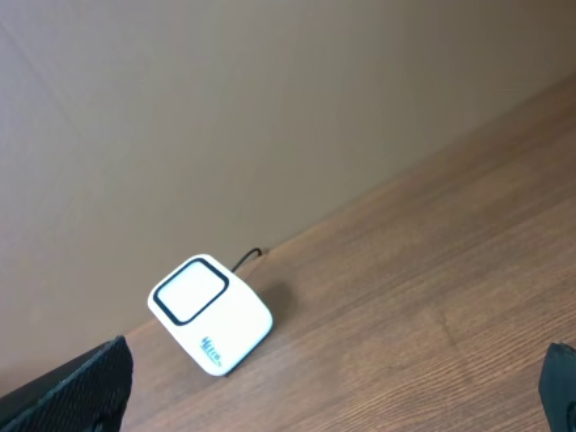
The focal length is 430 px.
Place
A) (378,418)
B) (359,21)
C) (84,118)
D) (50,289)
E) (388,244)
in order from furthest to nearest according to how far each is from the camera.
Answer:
(50,289) > (84,118) > (359,21) > (388,244) > (378,418)

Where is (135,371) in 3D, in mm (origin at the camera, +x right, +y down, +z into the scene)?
(-197, 203, 585)

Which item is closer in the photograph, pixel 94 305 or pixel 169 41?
pixel 169 41

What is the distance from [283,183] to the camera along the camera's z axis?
621mm

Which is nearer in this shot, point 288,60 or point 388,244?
point 388,244

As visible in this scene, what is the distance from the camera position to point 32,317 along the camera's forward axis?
0.696 metres

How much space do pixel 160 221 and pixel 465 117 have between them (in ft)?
1.536

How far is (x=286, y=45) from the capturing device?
0.544m

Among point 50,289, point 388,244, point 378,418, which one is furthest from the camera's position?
point 50,289

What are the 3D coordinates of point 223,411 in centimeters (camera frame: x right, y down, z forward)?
(-5.9, 18.3, 40.9)

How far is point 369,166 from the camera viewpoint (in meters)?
0.615

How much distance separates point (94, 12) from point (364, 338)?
0.484 m

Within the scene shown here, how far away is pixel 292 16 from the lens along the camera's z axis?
531 mm

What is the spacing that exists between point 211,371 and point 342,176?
319 millimetres

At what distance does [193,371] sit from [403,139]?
410mm

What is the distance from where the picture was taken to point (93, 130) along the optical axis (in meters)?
0.582

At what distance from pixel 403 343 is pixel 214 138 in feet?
1.244

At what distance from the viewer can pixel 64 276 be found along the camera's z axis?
669 millimetres

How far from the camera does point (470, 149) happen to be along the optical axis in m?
0.553

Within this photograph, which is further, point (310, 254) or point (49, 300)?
point (49, 300)

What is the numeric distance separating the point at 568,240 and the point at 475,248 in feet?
0.266

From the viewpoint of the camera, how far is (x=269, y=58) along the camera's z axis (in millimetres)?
550

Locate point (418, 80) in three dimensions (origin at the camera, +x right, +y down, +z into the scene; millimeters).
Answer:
(181, -188, 566)
